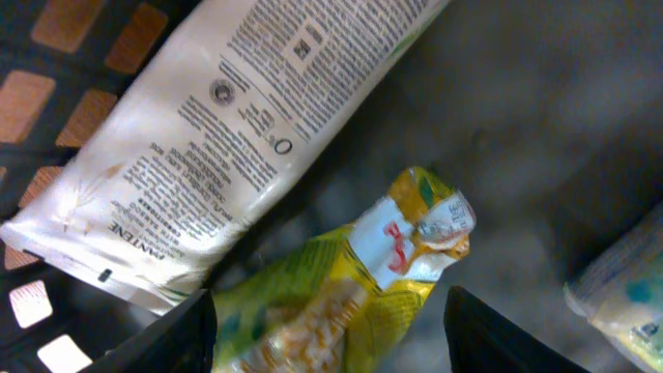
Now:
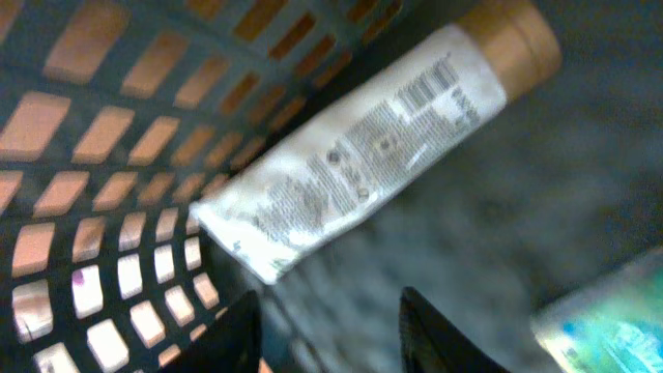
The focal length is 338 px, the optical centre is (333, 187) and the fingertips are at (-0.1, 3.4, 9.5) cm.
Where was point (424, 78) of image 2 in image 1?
out of view
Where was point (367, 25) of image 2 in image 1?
out of view
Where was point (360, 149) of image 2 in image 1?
[262, 67]
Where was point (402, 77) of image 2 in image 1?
out of view
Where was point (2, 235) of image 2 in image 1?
out of view
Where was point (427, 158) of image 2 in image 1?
[378, 56]
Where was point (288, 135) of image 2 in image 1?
[142, 72]
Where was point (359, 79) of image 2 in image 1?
out of view
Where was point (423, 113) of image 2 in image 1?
out of view
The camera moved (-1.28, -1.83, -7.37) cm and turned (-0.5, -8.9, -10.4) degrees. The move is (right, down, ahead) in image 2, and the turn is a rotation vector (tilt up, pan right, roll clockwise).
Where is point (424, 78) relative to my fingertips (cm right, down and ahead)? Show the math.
In image 1: out of view, so can't triangulate
Depth ≈ 15.4 cm
Right of the camera = (x - centre x) * depth / focal length = (424 - 333) * 15.4 / 338 = 4.1 cm
Down from the camera = (y - centre y) * depth / focal length = (78 - 187) * 15.4 / 338 = -5.0 cm
Offset = (right, down, depth) - fingertips = (4.1, -5.0, 15.4) - (-0.1, 3.4, 9.5) = (4.2, -8.4, 5.9) cm
Between the fingers? no
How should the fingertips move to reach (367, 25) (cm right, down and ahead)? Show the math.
In image 1: out of view, so can't triangulate
Depth ≈ 17.7 cm
Right of the camera = (x - centre x) * depth / focal length = (367 - 333) * 17.7 / 338 = 1.8 cm
Down from the camera = (y - centre y) * depth / focal length = (25 - 187) * 17.7 / 338 = -8.5 cm
Offset = (right, down, depth) - fingertips = (1.8, -8.5, 17.7) - (-0.1, 3.4, 9.5) = (1.9, -11.9, 8.2) cm
Between the fingers? no
